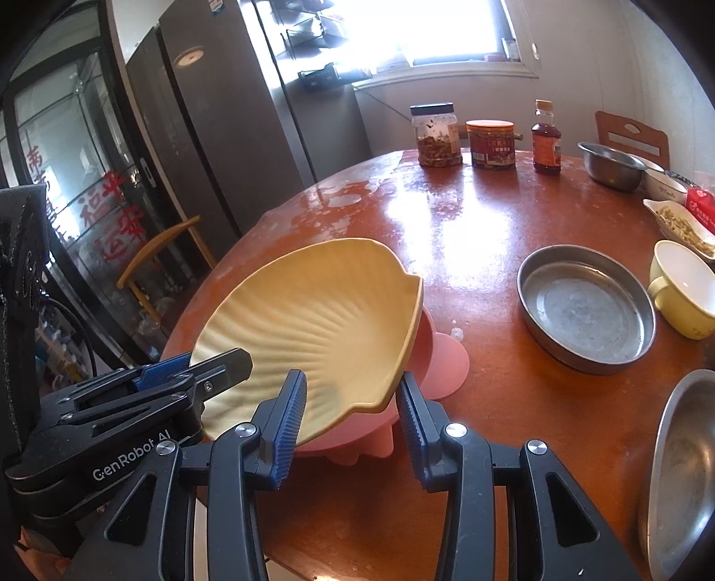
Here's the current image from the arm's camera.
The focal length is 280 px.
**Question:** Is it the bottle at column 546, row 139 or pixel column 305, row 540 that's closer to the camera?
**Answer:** pixel column 305, row 540

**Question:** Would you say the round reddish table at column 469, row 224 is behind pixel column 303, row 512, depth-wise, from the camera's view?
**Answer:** Yes

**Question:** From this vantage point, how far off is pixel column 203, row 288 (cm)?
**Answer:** 36.5

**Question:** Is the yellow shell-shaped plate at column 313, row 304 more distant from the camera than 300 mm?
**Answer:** No

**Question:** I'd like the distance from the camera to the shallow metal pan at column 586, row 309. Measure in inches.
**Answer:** 6.9

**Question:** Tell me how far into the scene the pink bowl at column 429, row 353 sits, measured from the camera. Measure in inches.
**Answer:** 6.1

